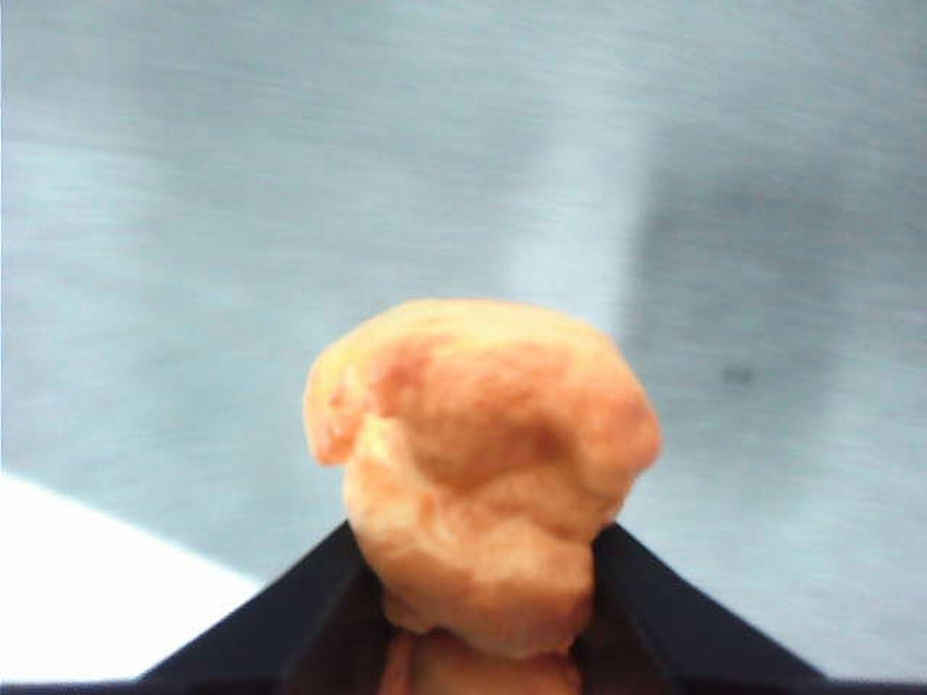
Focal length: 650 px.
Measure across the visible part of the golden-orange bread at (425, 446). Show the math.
Actual size ≈ 4.5 cm
Edges: (306, 397), (608, 522)
Size in the image = sqrt((608 - 306)^2 + (522 - 397)^2) = 327 px
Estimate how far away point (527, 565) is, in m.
0.079
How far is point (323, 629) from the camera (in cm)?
7.6
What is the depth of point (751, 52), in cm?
18.9
